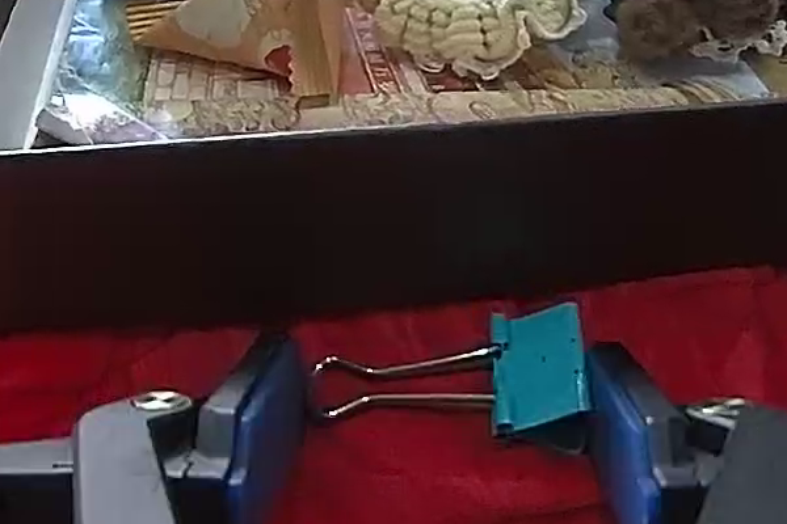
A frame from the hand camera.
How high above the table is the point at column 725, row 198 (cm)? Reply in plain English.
The point at column 725, row 198 is 2.0 cm above the table.
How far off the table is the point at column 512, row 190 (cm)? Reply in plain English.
Measured up from the table, the point at column 512, row 190 is at 2.6 cm.
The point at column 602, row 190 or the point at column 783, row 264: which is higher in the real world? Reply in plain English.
Of the point at column 602, row 190 and the point at column 783, row 264, the point at column 602, row 190 is higher.
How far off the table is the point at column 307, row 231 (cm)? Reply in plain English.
The point at column 307, row 231 is 2.1 cm above the table.
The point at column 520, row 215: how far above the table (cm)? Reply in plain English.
Measured up from the table, the point at column 520, row 215 is at 2.1 cm.
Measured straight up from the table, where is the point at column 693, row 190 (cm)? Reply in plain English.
Measured up from the table, the point at column 693, row 190 is at 2.3 cm.
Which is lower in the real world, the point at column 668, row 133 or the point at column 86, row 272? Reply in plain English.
Of the point at column 668, row 133 and the point at column 86, row 272, the point at column 86, row 272 is lower.
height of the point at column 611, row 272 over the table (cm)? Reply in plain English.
The point at column 611, row 272 is 0.0 cm above the table.
